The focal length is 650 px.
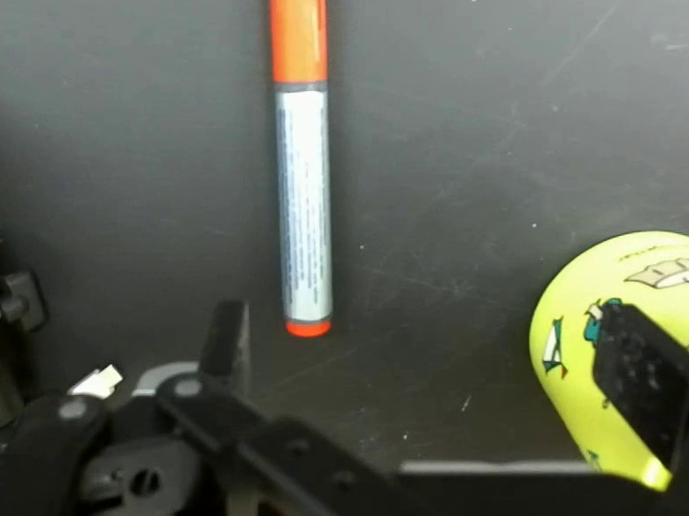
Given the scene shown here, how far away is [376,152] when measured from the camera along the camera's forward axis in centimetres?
23.8

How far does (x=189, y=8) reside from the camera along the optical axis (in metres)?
0.218

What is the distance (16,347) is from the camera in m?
0.249

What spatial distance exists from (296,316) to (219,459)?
147mm

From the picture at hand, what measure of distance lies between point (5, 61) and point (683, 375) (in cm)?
22.5

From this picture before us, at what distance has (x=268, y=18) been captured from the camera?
22.0 cm

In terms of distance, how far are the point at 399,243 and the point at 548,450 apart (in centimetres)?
11.7

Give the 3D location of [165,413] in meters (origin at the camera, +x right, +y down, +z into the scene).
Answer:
(-0.030, 0.026, 0.109)

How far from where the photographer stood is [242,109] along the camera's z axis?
231 millimetres

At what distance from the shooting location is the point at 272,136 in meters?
0.234

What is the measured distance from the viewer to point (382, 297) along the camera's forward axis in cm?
25.9

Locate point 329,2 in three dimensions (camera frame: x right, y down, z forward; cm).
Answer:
(-0.5, -8.7, 22.0)

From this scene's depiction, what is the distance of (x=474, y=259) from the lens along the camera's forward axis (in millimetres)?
255

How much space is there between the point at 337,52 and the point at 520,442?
180mm

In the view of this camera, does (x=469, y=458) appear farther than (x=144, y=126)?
Yes

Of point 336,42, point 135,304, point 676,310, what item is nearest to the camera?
point 676,310

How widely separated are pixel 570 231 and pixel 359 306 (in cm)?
8.5

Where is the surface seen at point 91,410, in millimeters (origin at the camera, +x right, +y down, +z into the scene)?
(-42, 25, 105)

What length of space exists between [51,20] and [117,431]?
16.7 cm

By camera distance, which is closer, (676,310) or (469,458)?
(676,310)

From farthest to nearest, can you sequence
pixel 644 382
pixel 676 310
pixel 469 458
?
1. pixel 469 458
2. pixel 676 310
3. pixel 644 382

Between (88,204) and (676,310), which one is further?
(88,204)

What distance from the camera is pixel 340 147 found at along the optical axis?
0.237 metres
